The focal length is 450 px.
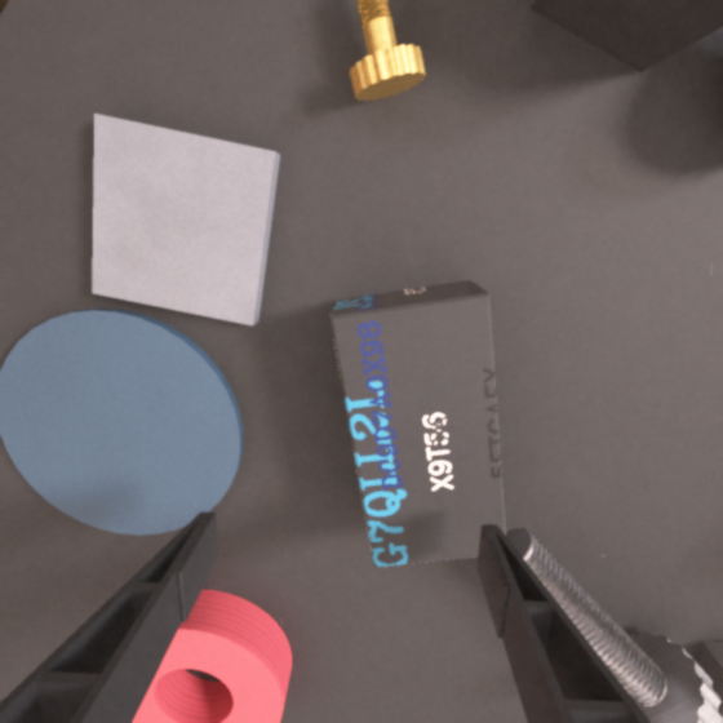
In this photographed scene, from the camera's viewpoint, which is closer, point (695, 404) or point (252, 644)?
point (695, 404)

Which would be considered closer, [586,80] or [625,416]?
[586,80]

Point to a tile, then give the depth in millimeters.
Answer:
[181, 220], 136 millimeters

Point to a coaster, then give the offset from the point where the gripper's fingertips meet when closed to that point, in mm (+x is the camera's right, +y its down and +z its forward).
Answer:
[119, 421], offset (-82, -30, 31)

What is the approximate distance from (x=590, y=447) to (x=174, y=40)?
0.184 m

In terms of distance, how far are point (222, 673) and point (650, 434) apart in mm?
183

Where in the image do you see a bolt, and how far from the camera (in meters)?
[646, 679], 0.158 meters

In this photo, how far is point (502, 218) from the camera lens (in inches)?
5.44

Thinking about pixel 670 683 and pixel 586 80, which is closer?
pixel 586 80

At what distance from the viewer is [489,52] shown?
0.125 meters

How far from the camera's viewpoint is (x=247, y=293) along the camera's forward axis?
5.57 inches

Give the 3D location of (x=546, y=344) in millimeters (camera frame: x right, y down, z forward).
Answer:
(61, -6, 149)

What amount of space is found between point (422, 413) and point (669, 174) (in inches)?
3.98

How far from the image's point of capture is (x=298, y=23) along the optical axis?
0.125 m

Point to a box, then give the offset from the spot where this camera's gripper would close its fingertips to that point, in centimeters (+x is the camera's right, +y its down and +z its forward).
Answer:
(422,418), offset (2.2, -3.5, 0.0)

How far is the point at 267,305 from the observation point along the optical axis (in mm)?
149

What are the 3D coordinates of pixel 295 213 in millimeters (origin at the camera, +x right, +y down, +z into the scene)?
(-21, -46, 140)

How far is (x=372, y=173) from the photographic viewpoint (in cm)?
13.6

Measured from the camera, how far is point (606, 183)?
0.134 m

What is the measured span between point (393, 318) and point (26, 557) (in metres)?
0.185

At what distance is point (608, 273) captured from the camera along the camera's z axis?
14.2 cm
